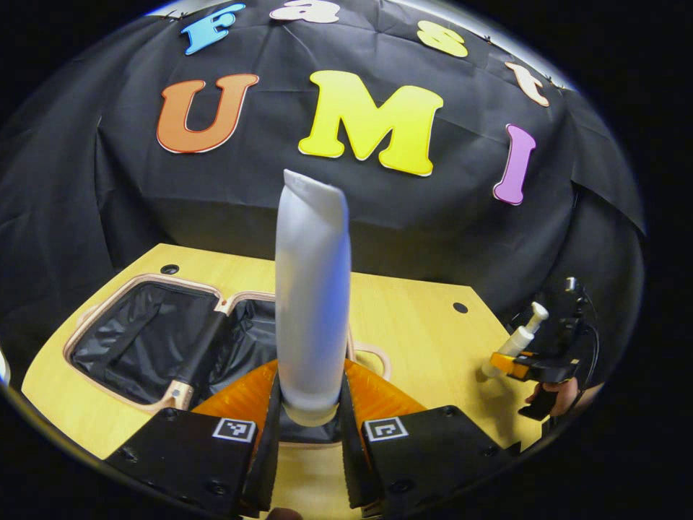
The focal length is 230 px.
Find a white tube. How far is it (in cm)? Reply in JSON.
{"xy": [313, 240], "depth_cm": 7.7}
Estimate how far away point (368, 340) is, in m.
0.42
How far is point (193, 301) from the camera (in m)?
0.38
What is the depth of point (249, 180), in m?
0.52
